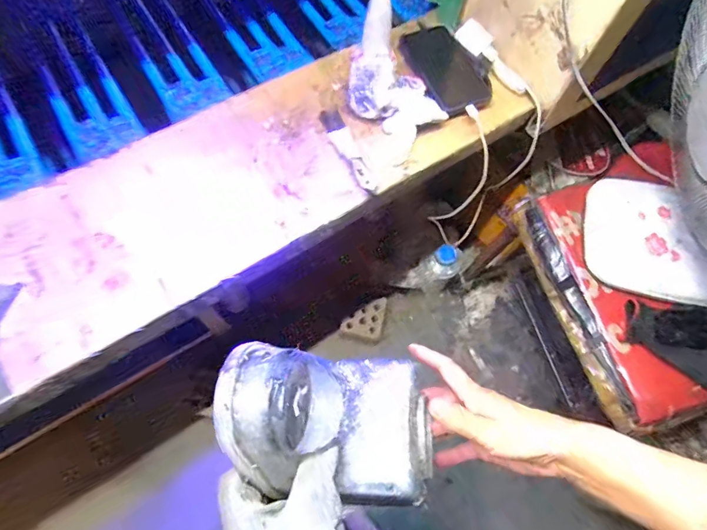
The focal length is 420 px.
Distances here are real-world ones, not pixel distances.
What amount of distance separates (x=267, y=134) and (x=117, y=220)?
21.6cm

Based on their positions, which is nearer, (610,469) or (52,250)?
(610,469)

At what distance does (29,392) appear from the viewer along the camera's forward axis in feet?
1.451

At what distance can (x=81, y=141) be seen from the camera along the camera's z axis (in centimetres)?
59.8

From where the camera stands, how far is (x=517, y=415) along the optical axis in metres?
0.344

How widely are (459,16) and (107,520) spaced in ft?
4.790

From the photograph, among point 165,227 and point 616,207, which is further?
point 616,207

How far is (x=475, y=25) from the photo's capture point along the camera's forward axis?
0.609 metres

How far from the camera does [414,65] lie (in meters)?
0.643

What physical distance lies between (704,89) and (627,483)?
42.8 centimetres

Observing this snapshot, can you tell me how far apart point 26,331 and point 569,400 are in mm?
1088

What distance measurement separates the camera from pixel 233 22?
2.293 feet

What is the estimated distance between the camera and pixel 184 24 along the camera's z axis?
2.253 ft

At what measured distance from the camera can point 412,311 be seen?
121.2cm

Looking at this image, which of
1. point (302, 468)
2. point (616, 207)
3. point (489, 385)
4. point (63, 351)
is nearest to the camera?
point (302, 468)

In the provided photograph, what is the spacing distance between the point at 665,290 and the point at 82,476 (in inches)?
55.89

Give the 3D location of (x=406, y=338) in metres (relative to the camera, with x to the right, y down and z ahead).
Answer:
(0.146, 0.203, 1.174)

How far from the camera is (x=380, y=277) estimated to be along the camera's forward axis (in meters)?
1.122

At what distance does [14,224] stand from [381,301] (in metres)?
0.805

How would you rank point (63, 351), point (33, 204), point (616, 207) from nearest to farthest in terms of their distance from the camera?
point (63, 351) < point (33, 204) < point (616, 207)

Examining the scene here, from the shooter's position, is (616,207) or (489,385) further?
(489,385)

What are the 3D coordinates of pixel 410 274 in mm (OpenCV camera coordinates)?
(148, 25, 1091)

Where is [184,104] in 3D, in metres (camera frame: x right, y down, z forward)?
(-0.253, -0.241, 0.634)
